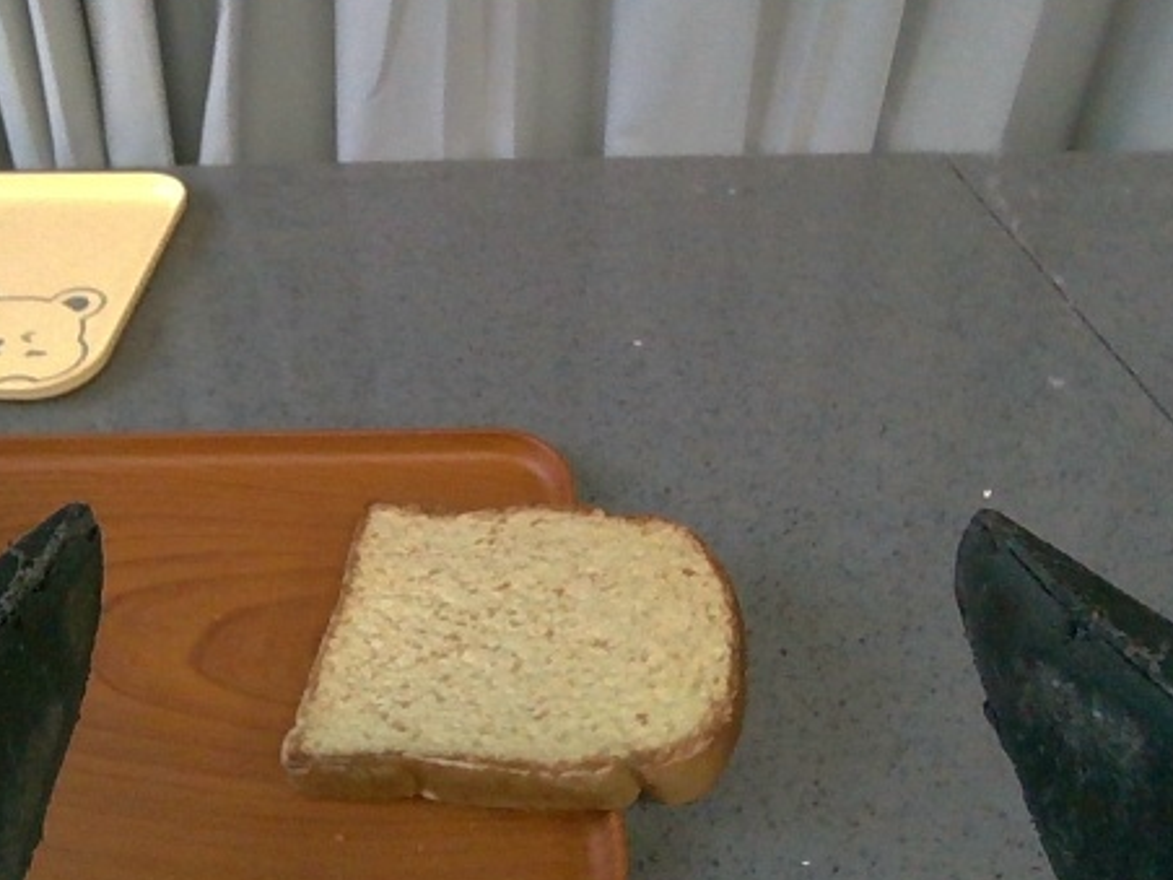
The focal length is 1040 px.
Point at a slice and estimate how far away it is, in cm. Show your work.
Pixel: (522, 652)
Opposite edges: (318, 652), (743, 664)
Apparent span = sqrt((743 - 318)**2 + (664 - 652)**2) = 425 px
Actual span ~ 14.4 cm
Distance from the camera = focal length * actual span / apparent span = 1040 * 14.4 / 425 = 35.2 cm
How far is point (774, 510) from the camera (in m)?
0.44
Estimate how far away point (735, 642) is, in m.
0.34
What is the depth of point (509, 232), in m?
0.64
